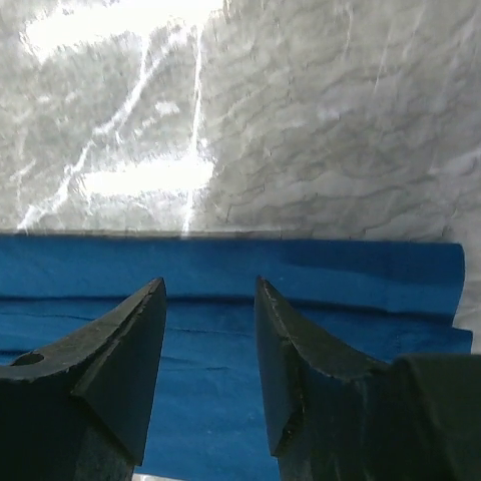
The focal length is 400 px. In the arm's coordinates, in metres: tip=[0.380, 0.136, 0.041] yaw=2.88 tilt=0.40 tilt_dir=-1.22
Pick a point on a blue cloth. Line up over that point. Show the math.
Blue cloth: at (15, 291)
Spot straight below the gripper: (225, 249)
Offset right in the image ≈ -0.115 m
Offset up in the image ≈ -0.041 m
Image right, in the arm's axes = (cos(yaw), sin(yaw)) = (cos(2.88), sin(2.88)) = (-0.966, 0.259)
Image up, in the arm's axes = (-sin(yaw), cos(yaw)) = (-0.259, -0.966)
Move = offset right · image right + offset up · image up = -0.115 · (-0.966, 0.259) + (-0.041) · (-0.259, -0.966) = (0.122, 0.010) m
New position = tip + move = (0.380, 0.136) + (0.122, 0.010) = (0.502, 0.146) m
Distance to move = √(0.122² + 0.010²) = 0.122 m
Lined up before the move (within 0.02 m)? 0.122 ≥ 0.02, so no
